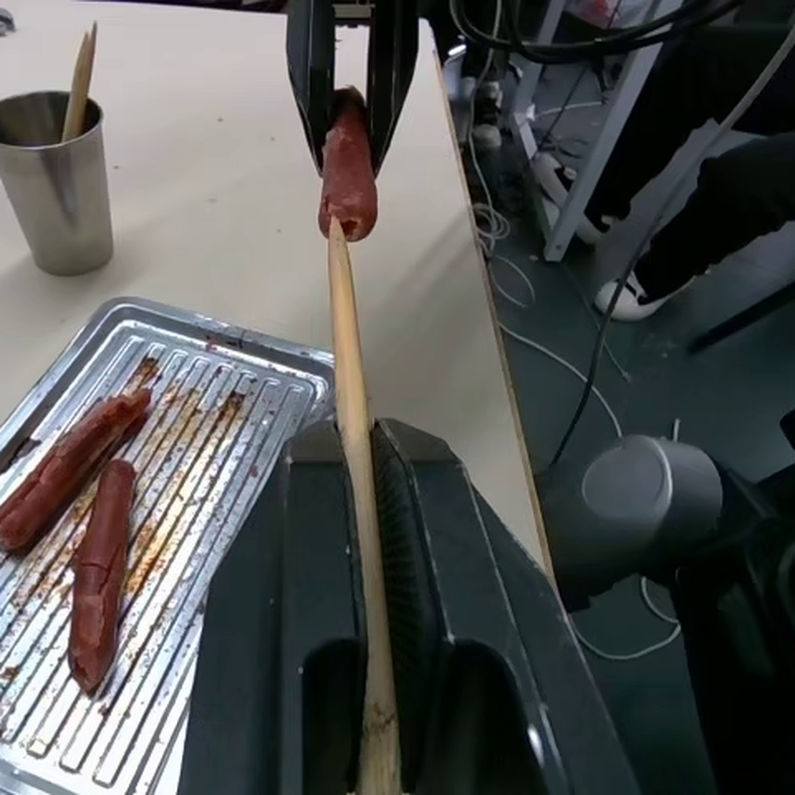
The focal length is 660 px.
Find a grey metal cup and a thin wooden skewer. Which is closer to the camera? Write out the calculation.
Grey metal cup: pixel (48, 184), depth ≈ 33.9 cm
Thin wooden skewer: pixel (348, 375), depth ≈ 11.1 cm
Comparison: 11.1 < 33.9
Closer: thin wooden skewer
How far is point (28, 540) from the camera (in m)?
0.26
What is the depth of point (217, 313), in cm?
35.7
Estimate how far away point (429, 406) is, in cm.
31.8
